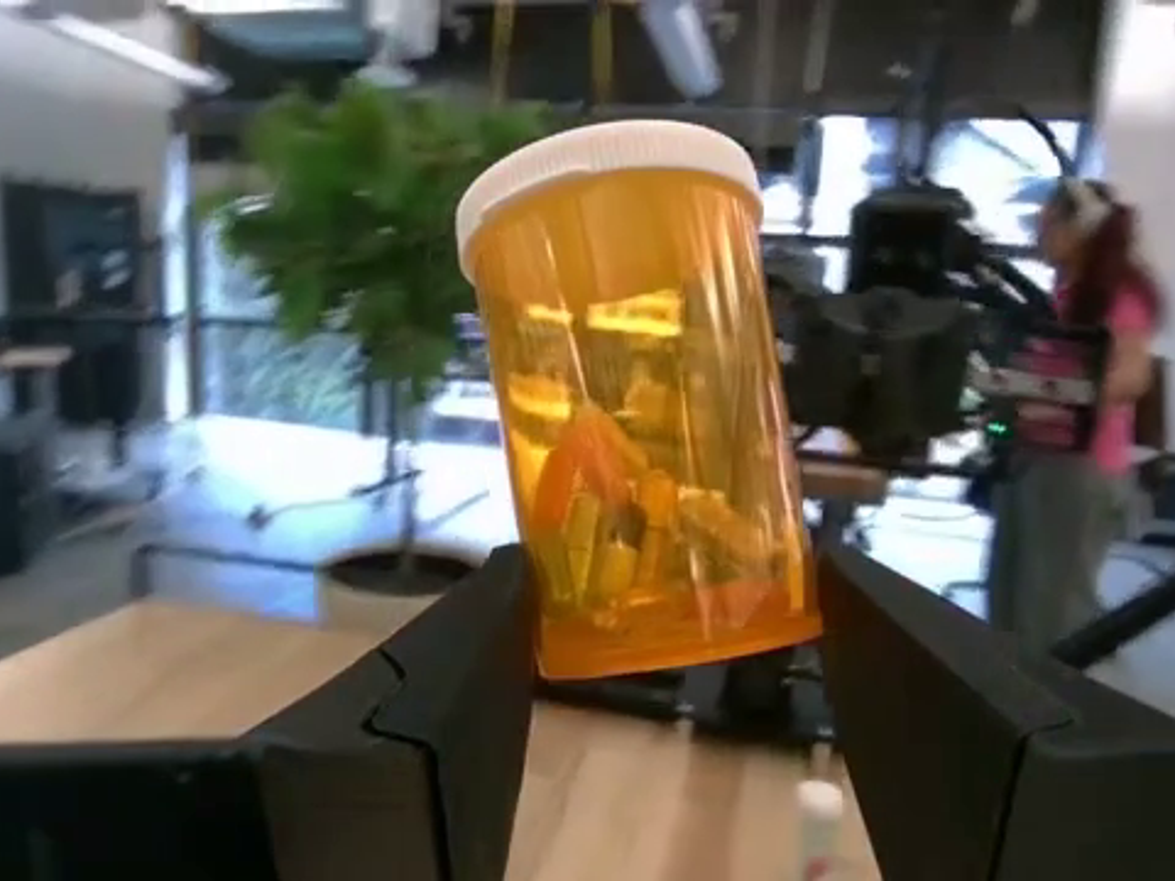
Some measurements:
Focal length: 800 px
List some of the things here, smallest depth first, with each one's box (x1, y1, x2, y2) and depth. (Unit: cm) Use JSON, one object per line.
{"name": "green potted tree", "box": [208, 81, 548, 582], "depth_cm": 46.1}
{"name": "small white bottle", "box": [793, 781, 845, 881], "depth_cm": 46.2}

